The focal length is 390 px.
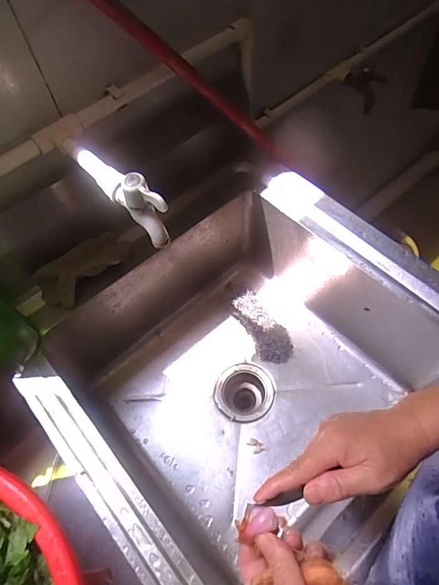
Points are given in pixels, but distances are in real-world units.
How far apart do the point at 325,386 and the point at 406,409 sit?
0.44 m

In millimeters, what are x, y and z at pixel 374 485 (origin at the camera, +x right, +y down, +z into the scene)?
(126, 157, 320)

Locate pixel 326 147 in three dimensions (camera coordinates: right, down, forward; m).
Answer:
(0.428, -0.584, 1.580)

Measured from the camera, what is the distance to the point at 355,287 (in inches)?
27.35

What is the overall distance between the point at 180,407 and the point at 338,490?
0.50 metres

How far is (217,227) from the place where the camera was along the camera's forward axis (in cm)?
77.3

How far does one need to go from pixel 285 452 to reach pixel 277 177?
0.52 m

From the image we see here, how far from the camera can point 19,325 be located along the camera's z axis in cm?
54.3

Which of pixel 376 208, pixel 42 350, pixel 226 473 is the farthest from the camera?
pixel 376 208

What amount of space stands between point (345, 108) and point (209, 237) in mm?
906

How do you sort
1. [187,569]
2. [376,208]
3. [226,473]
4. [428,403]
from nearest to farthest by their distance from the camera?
[428,403] → [187,569] → [226,473] → [376,208]

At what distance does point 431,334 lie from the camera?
61.1 centimetres

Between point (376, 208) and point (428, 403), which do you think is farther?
point (376, 208)

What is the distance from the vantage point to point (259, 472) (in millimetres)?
704

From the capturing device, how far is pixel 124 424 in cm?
77.0

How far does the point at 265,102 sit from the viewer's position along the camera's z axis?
4.503ft

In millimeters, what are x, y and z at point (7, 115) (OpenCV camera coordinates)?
(-268, -223, 497)

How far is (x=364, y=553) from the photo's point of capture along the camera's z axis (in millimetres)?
442

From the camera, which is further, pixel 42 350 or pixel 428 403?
pixel 42 350

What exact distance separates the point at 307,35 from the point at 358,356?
0.82m

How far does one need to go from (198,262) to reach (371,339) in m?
0.38

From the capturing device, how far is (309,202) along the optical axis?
2.302 ft

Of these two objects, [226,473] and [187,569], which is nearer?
[187,569]
